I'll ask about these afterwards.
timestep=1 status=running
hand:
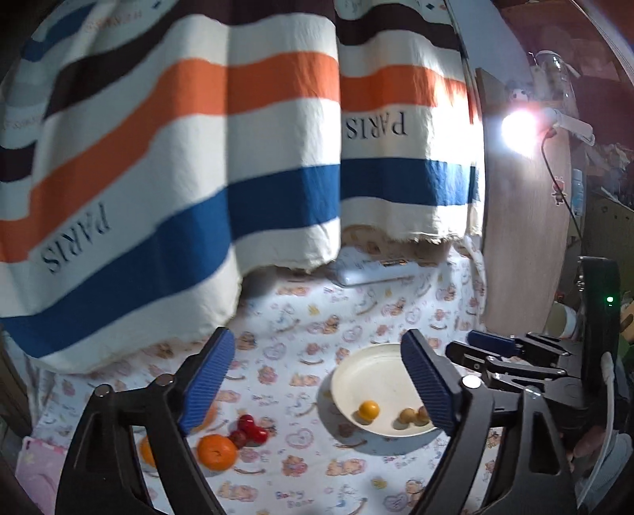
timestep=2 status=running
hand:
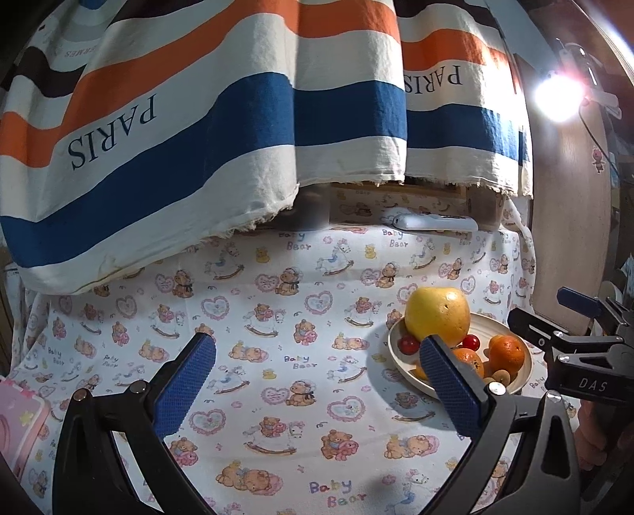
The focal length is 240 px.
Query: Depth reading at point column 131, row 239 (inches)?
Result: Estimated at 7.3 in.
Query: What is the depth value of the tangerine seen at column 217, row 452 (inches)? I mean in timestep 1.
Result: Roughly 7.7 in from the viewpoint.
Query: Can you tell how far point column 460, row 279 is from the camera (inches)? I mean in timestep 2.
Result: Roughly 14.0 in.
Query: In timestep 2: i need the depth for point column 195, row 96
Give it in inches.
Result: It's 6.5 in away.
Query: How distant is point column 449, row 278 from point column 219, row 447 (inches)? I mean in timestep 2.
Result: Looks like 15.0 in.
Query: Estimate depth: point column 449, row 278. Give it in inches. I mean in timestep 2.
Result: 13.7 in from the camera.
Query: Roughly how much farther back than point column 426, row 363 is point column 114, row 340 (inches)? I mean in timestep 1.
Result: Looks like 5.0 in.
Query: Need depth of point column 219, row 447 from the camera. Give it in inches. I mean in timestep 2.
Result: The depth is 5.8 in.
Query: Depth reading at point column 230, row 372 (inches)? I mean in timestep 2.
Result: I'd estimate 9.7 in.
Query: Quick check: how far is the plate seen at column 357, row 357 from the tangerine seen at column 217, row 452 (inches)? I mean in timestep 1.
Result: Roughly 10.4 in in a straight line.
